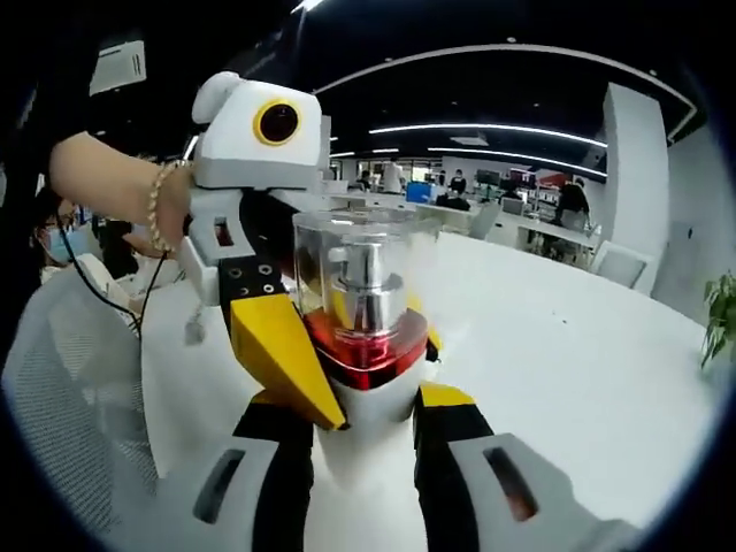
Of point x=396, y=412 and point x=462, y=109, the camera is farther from point x=462, y=109.
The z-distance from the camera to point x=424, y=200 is 110 inches.
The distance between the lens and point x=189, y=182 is 4 inches.
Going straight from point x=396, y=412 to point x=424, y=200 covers 117 inches.
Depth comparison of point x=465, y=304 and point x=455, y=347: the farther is point x=465, y=304.
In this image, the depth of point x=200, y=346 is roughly 11 inches.
